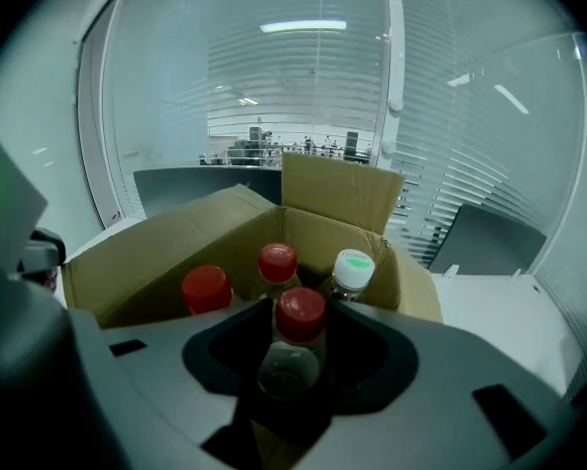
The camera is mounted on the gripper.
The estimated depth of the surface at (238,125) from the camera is 35 cm.
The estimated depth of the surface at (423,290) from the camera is 13 cm.
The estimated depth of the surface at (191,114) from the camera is 35 cm.
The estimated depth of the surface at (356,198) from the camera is 19 cm.
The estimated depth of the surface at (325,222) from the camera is 23 cm.
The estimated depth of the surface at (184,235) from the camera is 16 cm.
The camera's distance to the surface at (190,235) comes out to 16 cm.
